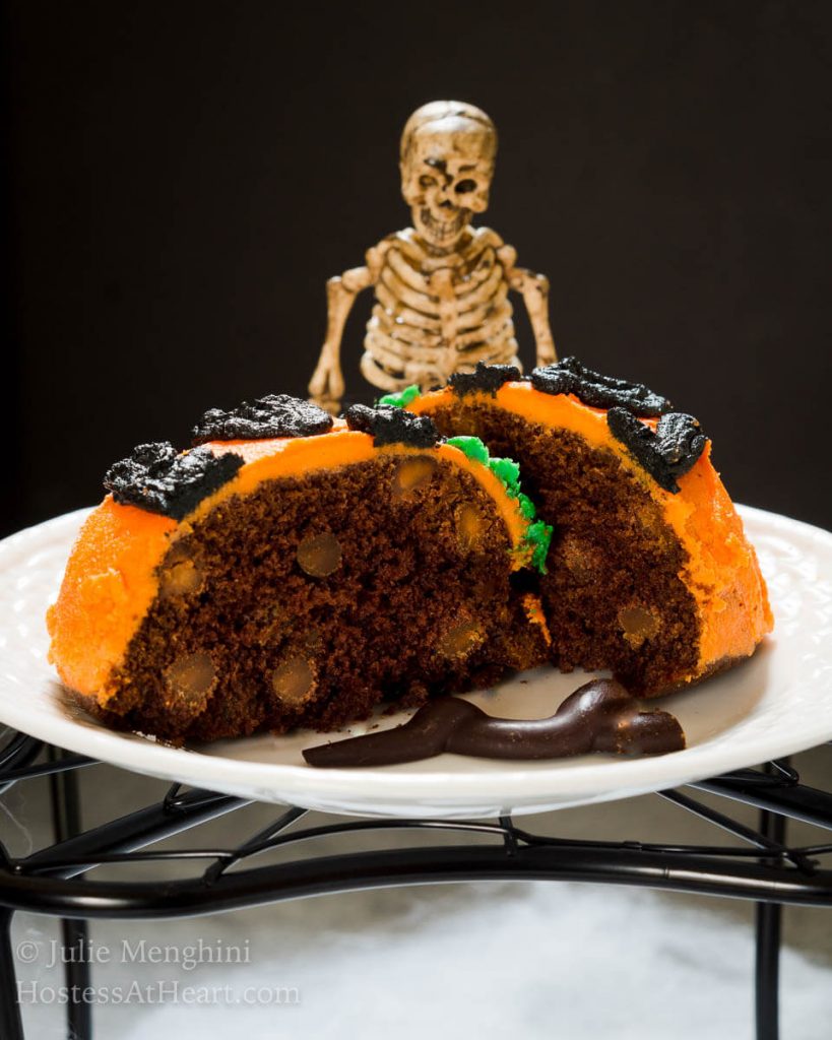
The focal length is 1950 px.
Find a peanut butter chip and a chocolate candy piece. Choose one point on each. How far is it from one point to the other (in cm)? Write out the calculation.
Peanut butter chip: pixel (191, 680), depth ≈ 33.4 cm
Chocolate candy piece: pixel (513, 735), depth ≈ 32.8 cm
Gap across the image ≈ 5.5 cm
Depth gap = 33.4 − 32.8 = 0.6 cm
Distance = √(gap across the image² + depth gap²) = √(5.5² + 0.6²) = 5.5 cm
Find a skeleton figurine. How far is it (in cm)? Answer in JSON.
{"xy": [436, 269], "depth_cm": 52.0}
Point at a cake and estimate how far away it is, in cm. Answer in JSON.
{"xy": [298, 574], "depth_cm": 34.3}
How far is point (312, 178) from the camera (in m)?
0.642
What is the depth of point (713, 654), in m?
0.345
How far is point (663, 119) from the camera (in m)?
0.623
